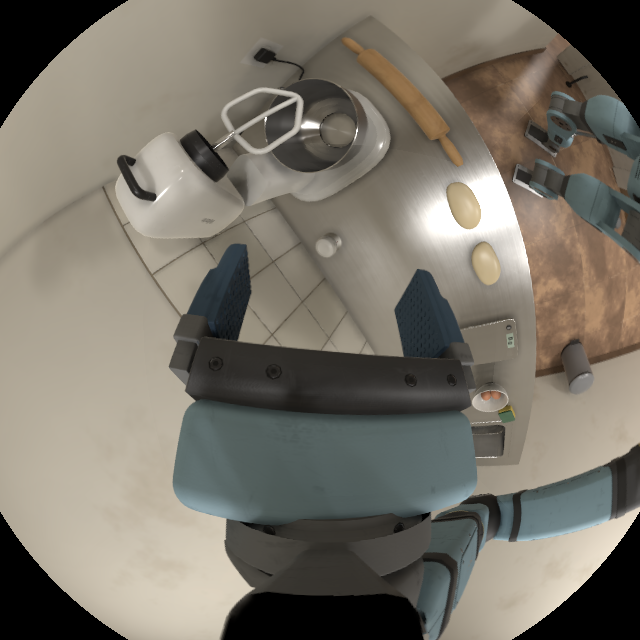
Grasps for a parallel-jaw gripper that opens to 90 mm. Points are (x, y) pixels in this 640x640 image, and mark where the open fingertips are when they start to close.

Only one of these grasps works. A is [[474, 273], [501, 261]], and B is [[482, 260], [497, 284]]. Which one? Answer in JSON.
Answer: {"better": "A", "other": "finger_hits_object"}

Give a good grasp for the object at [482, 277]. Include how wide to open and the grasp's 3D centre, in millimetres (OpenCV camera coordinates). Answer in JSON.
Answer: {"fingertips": [[472, 270], [500, 254]], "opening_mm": 90, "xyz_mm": [425, -147, 453]}

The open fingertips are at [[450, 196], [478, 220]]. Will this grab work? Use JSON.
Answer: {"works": false, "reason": "finger_hits_object"}

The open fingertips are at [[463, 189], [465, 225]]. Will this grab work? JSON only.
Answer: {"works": false, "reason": "too_narrow"}

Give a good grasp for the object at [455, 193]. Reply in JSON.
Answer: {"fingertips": [[446, 207], [481, 203]]}

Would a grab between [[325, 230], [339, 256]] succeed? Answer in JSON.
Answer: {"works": true}

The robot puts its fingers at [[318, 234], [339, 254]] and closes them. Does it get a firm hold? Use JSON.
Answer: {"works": true}

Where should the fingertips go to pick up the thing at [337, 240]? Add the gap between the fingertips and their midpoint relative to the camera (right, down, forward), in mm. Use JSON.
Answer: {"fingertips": [[320, 233], [338, 254]], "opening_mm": 82, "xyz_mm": [27, -223, 636]}

